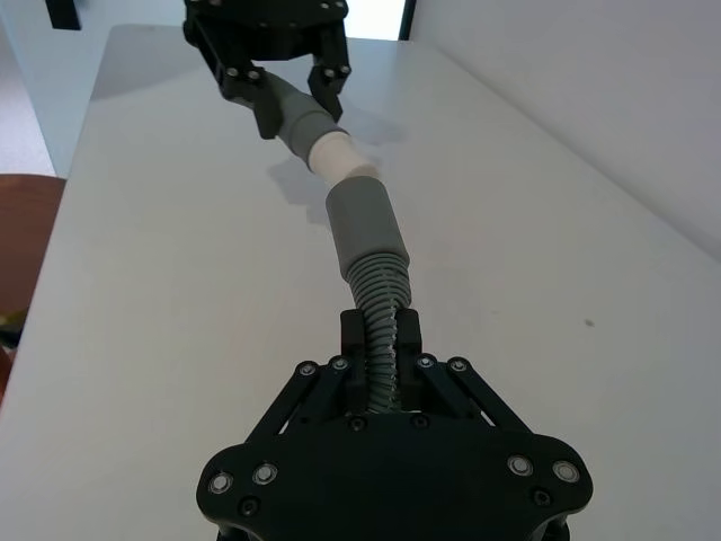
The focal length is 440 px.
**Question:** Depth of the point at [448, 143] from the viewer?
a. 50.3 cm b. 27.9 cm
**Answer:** a

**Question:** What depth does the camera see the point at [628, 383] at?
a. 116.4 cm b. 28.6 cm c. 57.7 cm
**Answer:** b

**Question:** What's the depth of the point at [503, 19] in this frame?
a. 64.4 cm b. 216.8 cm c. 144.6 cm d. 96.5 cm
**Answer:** a

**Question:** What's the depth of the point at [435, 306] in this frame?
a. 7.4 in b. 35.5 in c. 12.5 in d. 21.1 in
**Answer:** c

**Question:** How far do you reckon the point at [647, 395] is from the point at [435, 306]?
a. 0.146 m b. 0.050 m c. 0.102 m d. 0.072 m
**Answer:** a

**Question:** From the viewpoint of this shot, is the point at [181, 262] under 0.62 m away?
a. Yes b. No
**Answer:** a

